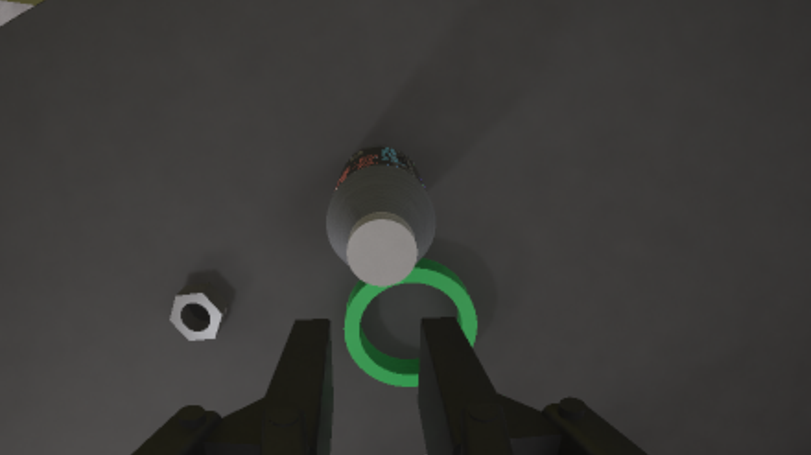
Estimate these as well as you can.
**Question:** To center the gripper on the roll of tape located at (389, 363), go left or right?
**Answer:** right

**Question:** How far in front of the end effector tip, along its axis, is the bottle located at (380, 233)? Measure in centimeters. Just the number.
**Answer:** 10.3

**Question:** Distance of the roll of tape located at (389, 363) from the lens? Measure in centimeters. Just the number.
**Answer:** 40.4

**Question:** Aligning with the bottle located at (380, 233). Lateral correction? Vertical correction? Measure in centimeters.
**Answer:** right: 0.5; up: 0.5

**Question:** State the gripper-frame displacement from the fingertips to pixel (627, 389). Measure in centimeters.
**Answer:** right: 23.6; down: 18.2; forward: 25.5

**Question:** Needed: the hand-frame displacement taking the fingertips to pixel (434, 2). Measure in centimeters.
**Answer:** right: 4.8; up: 12.7; forward: 25.6

